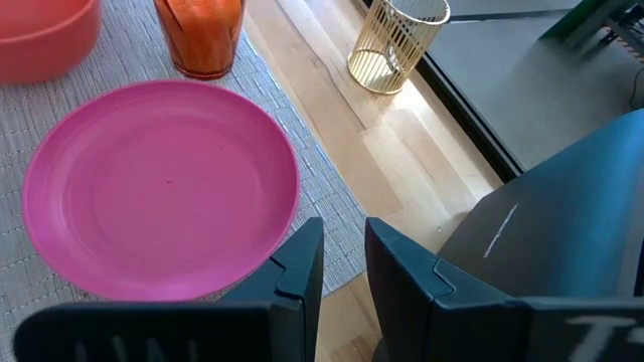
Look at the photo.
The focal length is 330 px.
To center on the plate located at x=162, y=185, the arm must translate left.
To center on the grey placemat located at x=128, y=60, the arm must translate left.
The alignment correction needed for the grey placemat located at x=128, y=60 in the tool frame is 0.20 m left and 0.05 m up.
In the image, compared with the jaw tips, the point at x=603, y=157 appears higher.
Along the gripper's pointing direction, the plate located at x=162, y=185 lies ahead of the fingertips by 0.15 m.
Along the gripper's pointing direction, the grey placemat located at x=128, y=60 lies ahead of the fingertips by 0.25 m.
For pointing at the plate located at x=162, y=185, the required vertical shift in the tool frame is down.
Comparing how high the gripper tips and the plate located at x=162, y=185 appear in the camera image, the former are lower.
